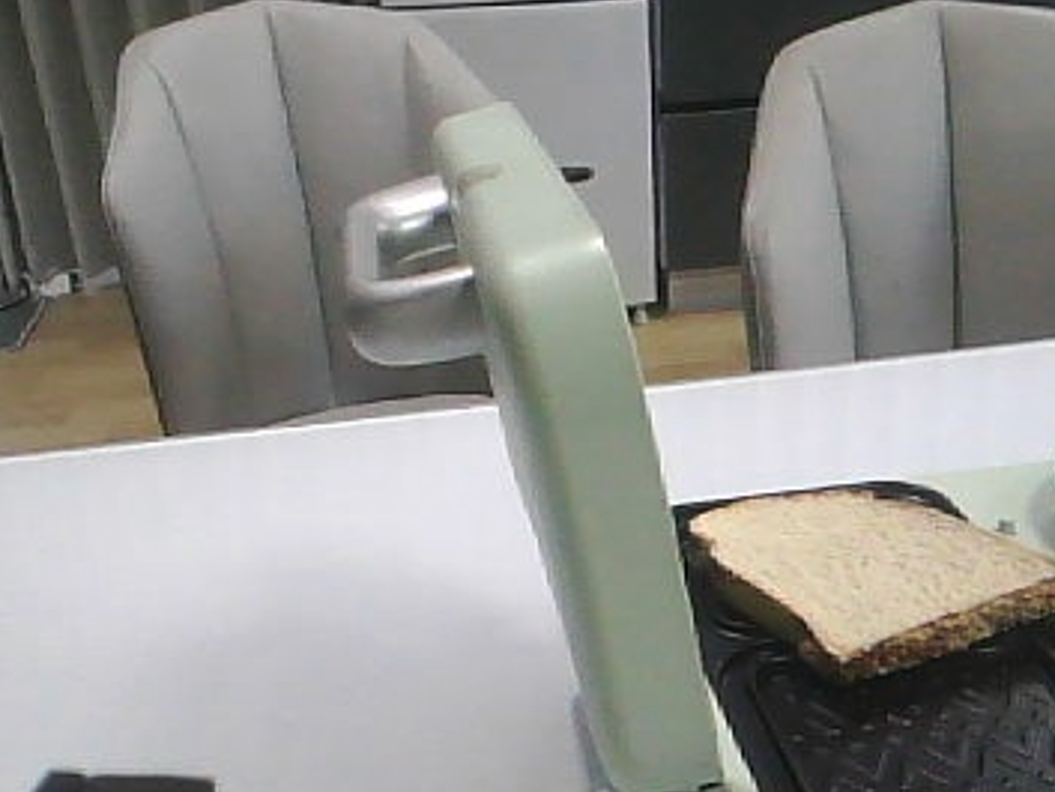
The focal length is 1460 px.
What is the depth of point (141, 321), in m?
1.581
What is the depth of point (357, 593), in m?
0.718
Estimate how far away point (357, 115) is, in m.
1.689
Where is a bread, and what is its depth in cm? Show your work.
Pixel: (874, 581)
Edge pixels: (726, 597), (1050, 561)
Apparent size = √((1050 − 726)² + (597 − 561)²) = 326 px
True size ≈ 12.1 cm
Depth = focal length × true size / apparent size = 1460 × 12.1 / 326 = 54.2 cm
